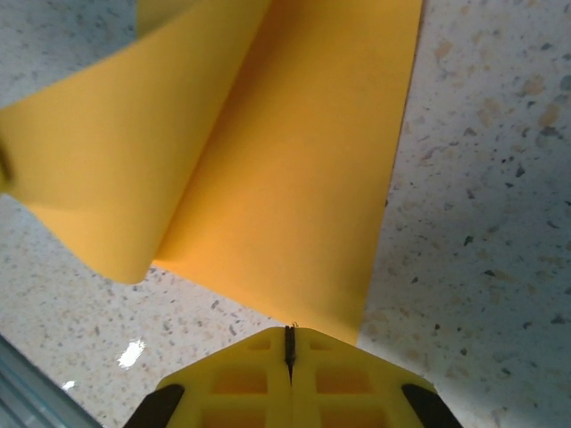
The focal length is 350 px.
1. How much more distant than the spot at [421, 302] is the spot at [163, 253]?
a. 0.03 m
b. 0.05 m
b
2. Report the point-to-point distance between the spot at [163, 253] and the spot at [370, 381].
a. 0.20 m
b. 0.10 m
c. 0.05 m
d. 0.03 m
b
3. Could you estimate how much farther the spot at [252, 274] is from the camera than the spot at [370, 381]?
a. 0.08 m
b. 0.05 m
b
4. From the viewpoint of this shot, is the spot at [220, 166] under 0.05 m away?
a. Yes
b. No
b
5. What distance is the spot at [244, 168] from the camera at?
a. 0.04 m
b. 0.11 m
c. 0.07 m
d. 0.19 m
b
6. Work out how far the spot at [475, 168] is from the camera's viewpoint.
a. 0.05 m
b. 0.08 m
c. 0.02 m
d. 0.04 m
b
